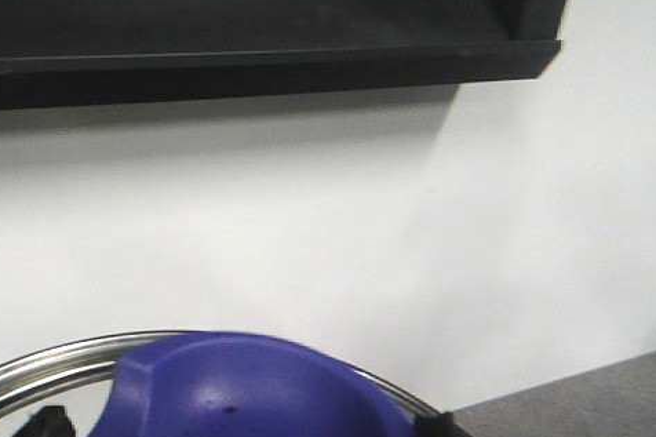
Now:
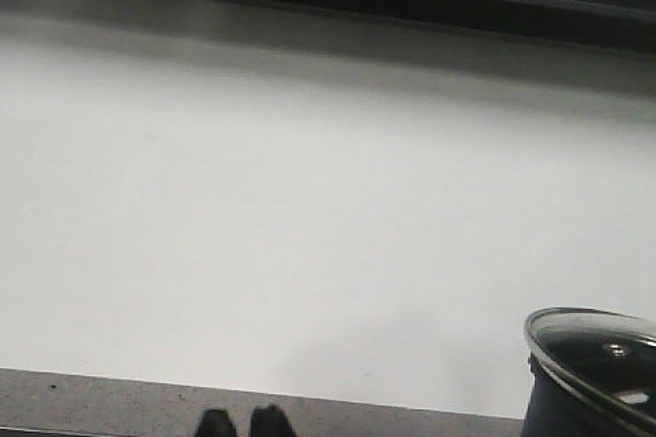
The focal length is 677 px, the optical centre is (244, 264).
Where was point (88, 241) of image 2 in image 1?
out of view
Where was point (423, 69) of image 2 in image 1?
[14, 135]
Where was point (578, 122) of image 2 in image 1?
[229, 159]
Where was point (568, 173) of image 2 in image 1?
[232, 218]
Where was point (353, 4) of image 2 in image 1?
out of view
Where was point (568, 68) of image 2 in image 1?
[203, 99]
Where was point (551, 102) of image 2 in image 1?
[193, 144]
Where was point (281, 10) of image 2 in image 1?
out of view
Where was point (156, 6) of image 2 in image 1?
out of view
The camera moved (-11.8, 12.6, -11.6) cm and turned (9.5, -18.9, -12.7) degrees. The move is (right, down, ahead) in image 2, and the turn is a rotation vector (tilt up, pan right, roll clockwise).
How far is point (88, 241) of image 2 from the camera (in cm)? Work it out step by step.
Match in image 1: out of view, so can't triangulate
Estimated depth ≈ 53.6 cm
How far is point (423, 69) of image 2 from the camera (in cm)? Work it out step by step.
Match in image 1: (14, 135)
Lens distortion: small
With the camera's turn undone = (14, 135) rotated by (-9.5, 18.9, 12.7) degrees = (266, 232)
Shift in y = 232 − 69 = 163 px
Pixels from centre = 232 − 264 = -32 px
Depth = (focal length × move down − pixels from centre × move ahead) / shift = (677 × 12.6 − (-32) × (-11.6)) / 163 = (8530.2 − 371.2) / 163 = 8159 / 163 = 50.1 cm
